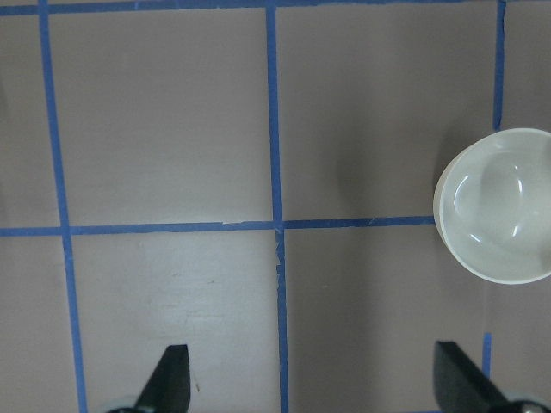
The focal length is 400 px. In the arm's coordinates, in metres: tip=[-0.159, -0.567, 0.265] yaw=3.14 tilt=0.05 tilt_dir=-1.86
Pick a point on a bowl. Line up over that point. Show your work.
Bowl: pixel (492, 194)
Spot straight below the gripper: (287, 242)
Offset right in the image ≈ 0.231 m
Offset up in the image ≈ 0.048 m
Image right, in the arm's axes = (cos(yaw), sin(yaw)) = (cos(3.14), sin(3.14)) = (-1.000, 0.002)
Image up, in the arm's axes = (-sin(yaw), cos(yaw)) = (-0.002, -1.000)
Move = offset right × image right + offset up × image up = 0.231 × (-1.000, 0.002) + 0.048 × (-0.002, -1.000) = (-0.231, -0.048) m
Goal = tip + move = (-0.159, -0.567) + (-0.231, -0.048) = (-0.390, -0.615) m
Distance to move = √((-0.231)² + (-0.048)²) = 0.236 m
Lined up before moving (within 0.02 m)? 0.236 ≥ 0.02, so no
